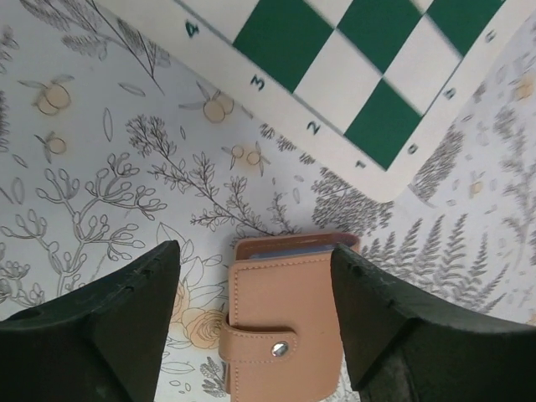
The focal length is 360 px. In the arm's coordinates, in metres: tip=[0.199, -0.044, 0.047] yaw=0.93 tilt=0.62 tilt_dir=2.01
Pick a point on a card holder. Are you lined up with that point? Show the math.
Card holder: pixel (279, 337)
Going straight down, the gripper lands at: (228, 216)
Error right in the picture ≈ 0.020 m
Error up in the picture ≈ -0.061 m
Picture right, in the arm's axes = (cos(yaw), sin(yaw)) = (cos(0.93), sin(0.93)) = (0.598, 0.802)
Picture up, in the arm's axes = (-sin(yaw), cos(yaw)) = (-0.802, 0.598)
Move = error right × picture right + error up × picture up = 0.020 × (0.598, 0.802) + (-0.061) × (-0.802, 0.598) = (0.061, -0.020) m
Target = tip + move = (0.199, -0.044) + (0.061, -0.020) = (0.260, -0.064) m
Distance to move = √(0.061² + (-0.020)²) = 0.064 m
Lined up (within 0.02 m)? 0.064 ≥ 0.02, so no
